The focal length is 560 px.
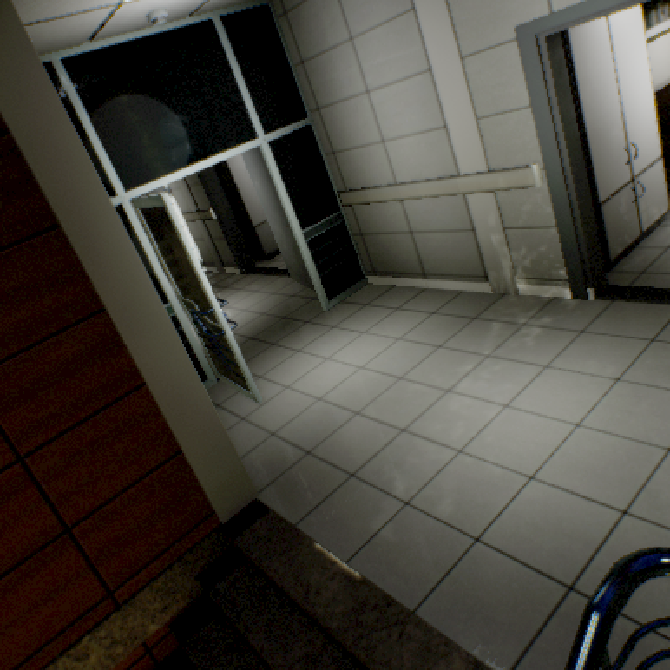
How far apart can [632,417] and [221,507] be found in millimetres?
2565

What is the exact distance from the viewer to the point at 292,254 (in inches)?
287

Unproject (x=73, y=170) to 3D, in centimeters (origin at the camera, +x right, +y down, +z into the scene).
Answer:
(-138, -87, 285)

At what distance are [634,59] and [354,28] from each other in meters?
2.44

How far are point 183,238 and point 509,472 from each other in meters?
2.90

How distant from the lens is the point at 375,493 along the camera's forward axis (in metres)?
3.44

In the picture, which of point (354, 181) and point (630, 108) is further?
point (354, 181)

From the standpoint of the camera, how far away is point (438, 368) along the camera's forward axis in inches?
176

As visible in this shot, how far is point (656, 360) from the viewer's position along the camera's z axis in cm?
364

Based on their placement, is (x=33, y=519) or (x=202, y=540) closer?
(x=33, y=519)

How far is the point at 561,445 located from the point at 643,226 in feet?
9.55

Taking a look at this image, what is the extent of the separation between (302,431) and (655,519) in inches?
95.4

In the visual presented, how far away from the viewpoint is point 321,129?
598 centimetres

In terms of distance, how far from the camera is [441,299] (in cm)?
563

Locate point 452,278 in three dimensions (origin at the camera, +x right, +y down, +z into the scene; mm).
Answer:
(1197, -596, 5699)

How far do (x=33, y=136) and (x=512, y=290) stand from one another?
404 cm

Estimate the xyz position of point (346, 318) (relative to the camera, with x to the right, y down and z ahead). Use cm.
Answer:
(12, -20, 605)

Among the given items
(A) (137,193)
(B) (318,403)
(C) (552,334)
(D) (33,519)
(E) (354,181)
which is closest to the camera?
(D) (33,519)

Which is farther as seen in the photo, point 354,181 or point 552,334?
point 354,181

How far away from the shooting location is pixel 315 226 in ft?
20.4

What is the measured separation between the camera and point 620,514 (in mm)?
2729

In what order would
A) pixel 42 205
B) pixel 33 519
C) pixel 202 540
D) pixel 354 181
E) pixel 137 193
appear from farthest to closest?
pixel 354 181
pixel 137 193
pixel 202 540
pixel 33 519
pixel 42 205

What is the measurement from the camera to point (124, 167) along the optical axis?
16.1 ft
